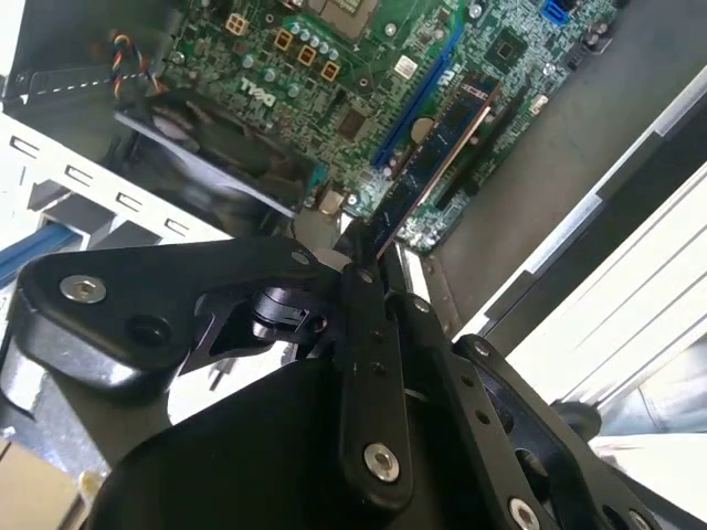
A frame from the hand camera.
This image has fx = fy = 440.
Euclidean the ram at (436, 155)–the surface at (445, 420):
88 millimetres
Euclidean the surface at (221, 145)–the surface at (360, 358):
180 millimetres
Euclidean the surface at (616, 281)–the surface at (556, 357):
98 millimetres
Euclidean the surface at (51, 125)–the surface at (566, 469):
237 millimetres
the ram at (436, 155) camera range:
141 millimetres
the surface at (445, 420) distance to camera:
81 millimetres
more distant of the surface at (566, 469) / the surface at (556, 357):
the surface at (556, 357)
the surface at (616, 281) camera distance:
398 millimetres
